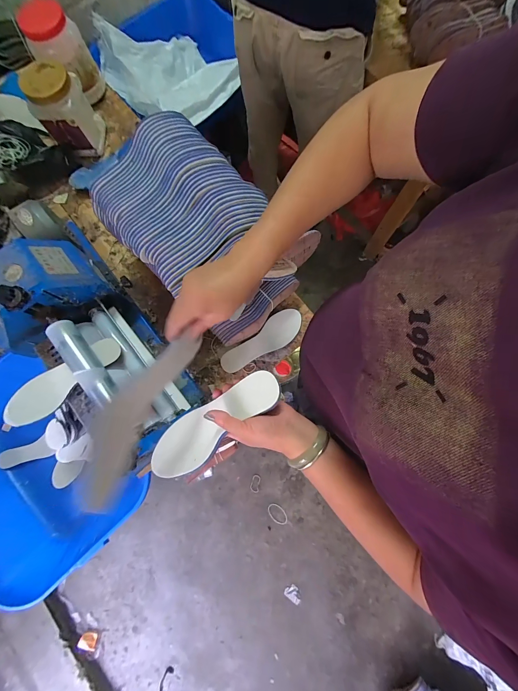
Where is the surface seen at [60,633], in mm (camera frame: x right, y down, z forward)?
(-845, 1225, 1146)

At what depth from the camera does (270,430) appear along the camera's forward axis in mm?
357

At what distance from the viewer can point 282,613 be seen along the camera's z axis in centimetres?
118.4

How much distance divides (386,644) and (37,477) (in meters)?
1.519

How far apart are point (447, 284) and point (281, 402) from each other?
0.858 ft

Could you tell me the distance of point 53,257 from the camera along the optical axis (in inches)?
21.87

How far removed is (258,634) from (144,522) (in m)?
0.690

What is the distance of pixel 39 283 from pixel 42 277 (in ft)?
0.081

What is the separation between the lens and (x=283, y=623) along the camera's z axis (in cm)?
117.9

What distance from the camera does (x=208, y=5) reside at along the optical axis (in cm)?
116.1

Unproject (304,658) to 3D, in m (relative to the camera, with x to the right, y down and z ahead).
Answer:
(0.191, 1.313, 1.134)

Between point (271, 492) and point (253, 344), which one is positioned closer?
point (253, 344)

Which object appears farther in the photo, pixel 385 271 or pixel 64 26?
pixel 64 26

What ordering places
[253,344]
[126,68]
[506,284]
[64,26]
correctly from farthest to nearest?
[126,68] → [64,26] → [253,344] → [506,284]

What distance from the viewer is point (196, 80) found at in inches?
43.36

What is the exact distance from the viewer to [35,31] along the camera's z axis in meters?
0.739

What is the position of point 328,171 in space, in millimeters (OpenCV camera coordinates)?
(85, -214, 330)

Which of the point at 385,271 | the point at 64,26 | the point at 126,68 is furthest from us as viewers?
the point at 126,68

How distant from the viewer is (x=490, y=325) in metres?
0.156

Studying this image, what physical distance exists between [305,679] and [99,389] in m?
1.535

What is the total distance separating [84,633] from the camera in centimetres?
116.1

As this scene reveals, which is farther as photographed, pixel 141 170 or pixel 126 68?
pixel 126 68

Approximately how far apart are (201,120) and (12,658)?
7.625ft
